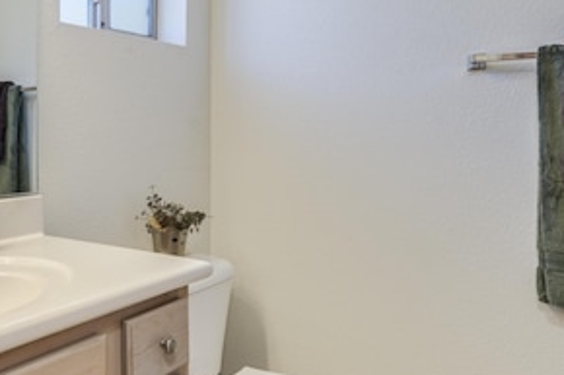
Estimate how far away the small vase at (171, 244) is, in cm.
160.4
